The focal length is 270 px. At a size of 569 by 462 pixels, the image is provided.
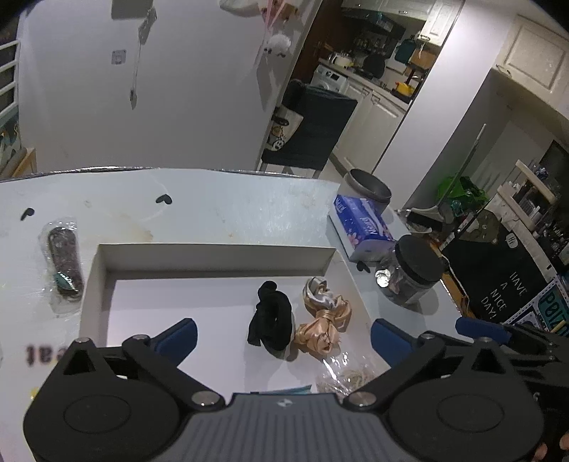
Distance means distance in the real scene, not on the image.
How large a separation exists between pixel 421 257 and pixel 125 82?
1.09 m

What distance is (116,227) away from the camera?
33.3 cm

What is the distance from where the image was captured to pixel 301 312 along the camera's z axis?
344mm

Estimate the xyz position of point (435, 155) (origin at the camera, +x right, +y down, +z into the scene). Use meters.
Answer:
(0.955, -0.661, 1.381)

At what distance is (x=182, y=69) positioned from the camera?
0.74 m

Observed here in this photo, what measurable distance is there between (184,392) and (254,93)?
3.666 feet

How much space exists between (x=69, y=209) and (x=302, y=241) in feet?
1.31

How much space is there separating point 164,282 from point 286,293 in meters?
0.16

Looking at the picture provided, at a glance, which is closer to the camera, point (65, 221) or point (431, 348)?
point (431, 348)

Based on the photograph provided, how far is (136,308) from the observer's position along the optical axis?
0.27 m

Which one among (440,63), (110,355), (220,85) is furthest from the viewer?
(440,63)

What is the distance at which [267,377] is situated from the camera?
0.896 ft

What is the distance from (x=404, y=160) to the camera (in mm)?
1620

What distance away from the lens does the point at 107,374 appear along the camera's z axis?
6.1cm

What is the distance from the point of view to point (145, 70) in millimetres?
686

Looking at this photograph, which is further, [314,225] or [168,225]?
[314,225]

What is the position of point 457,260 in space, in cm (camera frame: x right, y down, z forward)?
(108.3, 0.5, 139.8)

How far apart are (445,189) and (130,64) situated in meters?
1.86

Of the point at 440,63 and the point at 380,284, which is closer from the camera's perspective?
the point at 380,284

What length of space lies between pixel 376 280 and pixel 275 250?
19.9 centimetres

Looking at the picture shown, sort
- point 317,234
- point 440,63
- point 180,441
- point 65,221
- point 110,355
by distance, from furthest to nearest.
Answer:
1. point 440,63
2. point 317,234
3. point 65,221
4. point 110,355
5. point 180,441

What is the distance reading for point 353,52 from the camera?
7.793 feet

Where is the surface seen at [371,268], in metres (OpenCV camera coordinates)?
(0.156, 0.015, 0.453)
